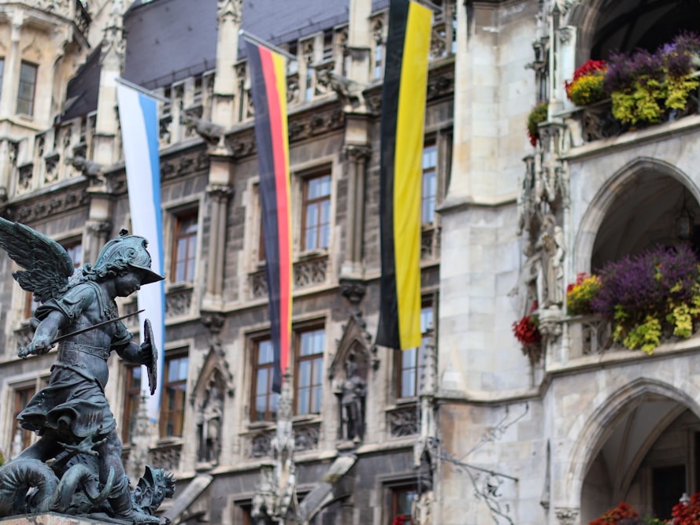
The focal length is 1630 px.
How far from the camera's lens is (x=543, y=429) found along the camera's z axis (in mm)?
22971

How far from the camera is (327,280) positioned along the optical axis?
93.6ft

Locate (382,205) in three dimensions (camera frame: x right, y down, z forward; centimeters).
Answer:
(50, -89, 2544)

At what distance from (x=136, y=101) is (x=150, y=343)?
70.0ft

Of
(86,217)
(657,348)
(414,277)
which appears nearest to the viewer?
(657,348)

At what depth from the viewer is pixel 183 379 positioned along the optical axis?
30.6 m

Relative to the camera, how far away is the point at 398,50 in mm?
25985

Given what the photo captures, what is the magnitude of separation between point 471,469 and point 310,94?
9205mm

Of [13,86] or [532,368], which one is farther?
[13,86]

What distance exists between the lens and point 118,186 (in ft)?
110

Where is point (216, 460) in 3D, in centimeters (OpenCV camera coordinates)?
(-238, 353, 2922)

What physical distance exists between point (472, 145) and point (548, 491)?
5927 mm

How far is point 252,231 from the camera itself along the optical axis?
30311 millimetres

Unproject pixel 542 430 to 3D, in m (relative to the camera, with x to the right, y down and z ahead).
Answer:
(2.72, 2.36, 23.03)

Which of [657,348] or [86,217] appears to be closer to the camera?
[657,348]

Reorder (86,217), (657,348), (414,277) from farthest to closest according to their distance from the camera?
(86,217)
(414,277)
(657,348)

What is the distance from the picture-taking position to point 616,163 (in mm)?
22487

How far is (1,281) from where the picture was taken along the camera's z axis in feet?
117

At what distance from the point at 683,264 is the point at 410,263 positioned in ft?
18.9

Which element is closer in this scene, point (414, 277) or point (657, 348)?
point (657, 348)

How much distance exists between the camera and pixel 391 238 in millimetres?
25360

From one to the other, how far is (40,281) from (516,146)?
638 inches

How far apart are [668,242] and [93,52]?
63.7 ft
